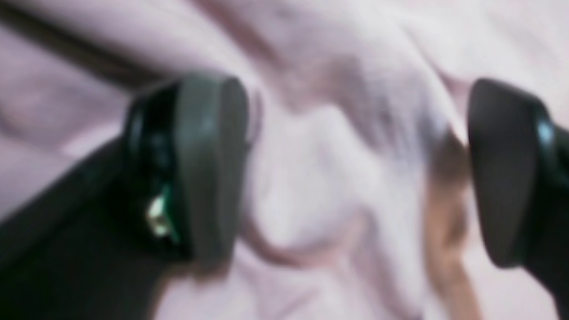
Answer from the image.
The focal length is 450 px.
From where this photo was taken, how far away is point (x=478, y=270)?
That's 10.6 cm.
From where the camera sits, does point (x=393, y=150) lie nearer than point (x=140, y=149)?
no
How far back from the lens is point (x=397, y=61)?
Approximately 10.4 cm.
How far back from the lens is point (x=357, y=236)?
Roughly 10.5 cm from the viewpoint.
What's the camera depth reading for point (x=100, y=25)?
I'd say 10.9 cm.
